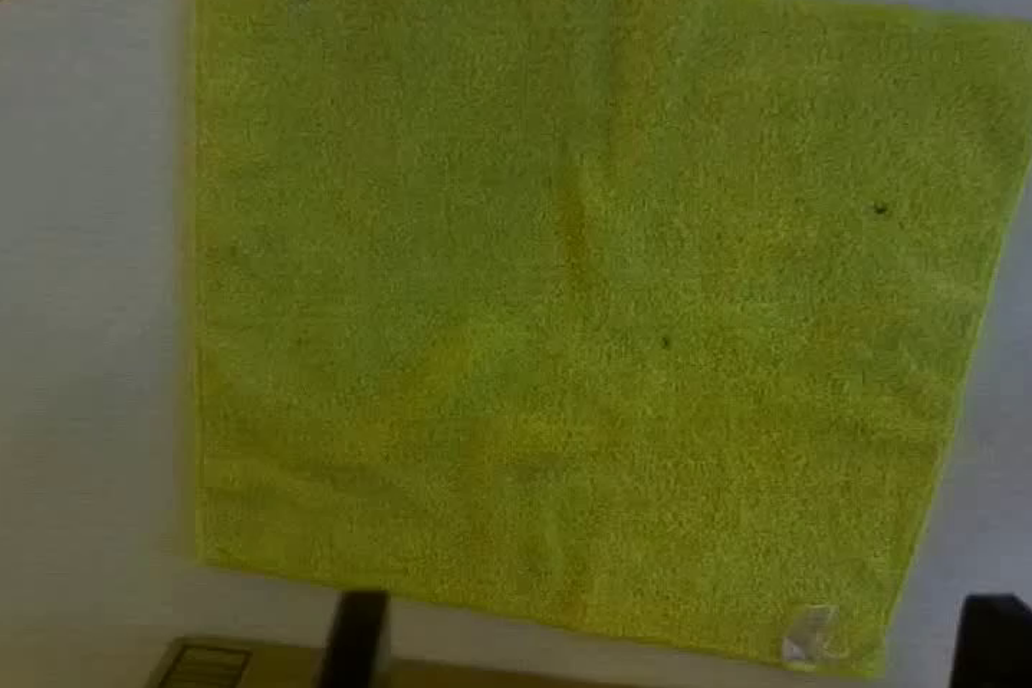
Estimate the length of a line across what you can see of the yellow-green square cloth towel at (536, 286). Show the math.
Physical size ~ 36.4 cm
Opposite edges: (193, 233), (968, 353)
Size in the image = sqrt((968 - 193)**2 + (353 - 233)**2) = 784 px
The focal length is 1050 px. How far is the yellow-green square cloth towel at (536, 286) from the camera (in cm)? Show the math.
Distance from the camera = focal length * physical size / size in the image = 1050 * 36.4 / 784 = 48.8 cm
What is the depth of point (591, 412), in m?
0.51
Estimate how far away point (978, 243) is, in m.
0.46
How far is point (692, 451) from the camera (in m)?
0.52
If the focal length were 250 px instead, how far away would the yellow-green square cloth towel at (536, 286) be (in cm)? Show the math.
Distance from the camera = focal length * physical size / size in the image = 250 * 36.4 / 784 = 11.6 cm
